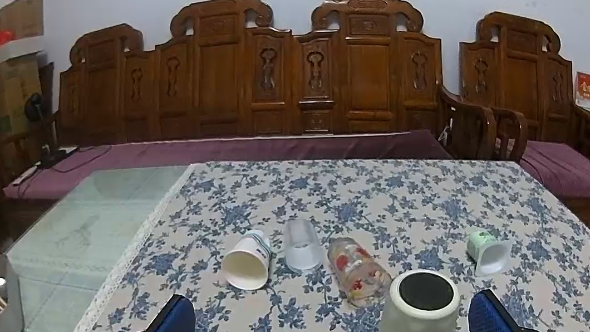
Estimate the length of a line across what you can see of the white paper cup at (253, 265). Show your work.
True span ≈ 7.0 cm
Opposite edges: (234, 246), (268, 279)
Span in the image = √((268 − 234)² + (279 − 246)²) = 47 px
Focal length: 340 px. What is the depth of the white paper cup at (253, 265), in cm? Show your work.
Depth = focal length × true span / span in the image = 340 × 7.0 / 47 = 50.6 cm
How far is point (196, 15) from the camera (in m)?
1.411
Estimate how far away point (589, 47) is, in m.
1.421
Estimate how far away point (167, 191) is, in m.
0.796
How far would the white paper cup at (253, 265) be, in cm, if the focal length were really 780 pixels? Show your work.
Depth = focal length × true span / span in the image = 780 × 7.0 / 47 = 116.2 cm
